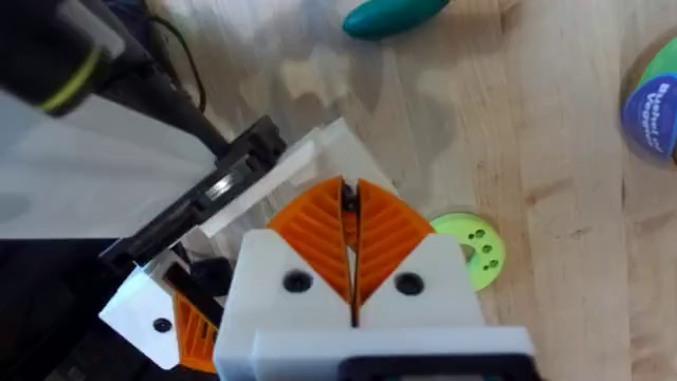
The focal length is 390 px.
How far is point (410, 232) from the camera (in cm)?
16.3
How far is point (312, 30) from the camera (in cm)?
35.1
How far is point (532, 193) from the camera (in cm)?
39.3
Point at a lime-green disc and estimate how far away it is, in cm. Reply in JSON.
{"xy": [463, 225], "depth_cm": 39.1}
